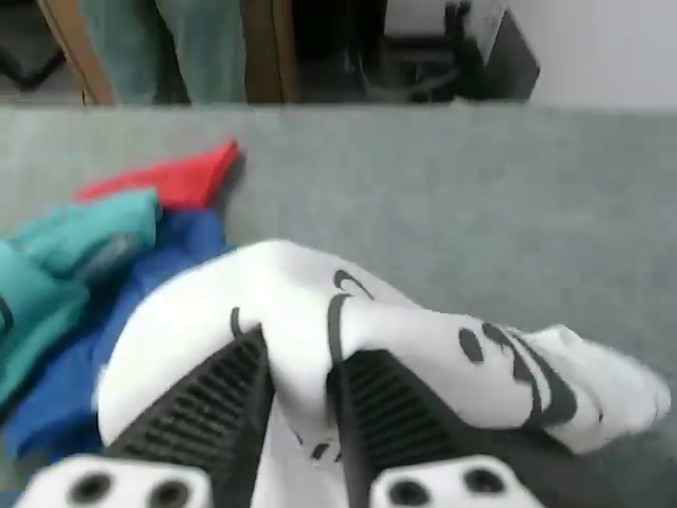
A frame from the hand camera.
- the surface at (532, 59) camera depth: 1010 millimetres
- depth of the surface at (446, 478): 74 millimetres
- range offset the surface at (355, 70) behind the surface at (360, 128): 1114 millimetres
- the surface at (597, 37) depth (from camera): 770 millimetres
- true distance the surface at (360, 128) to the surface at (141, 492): 402 millimetres
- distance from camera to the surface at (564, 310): 336 millimetres
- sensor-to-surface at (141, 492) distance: 70 millimetres
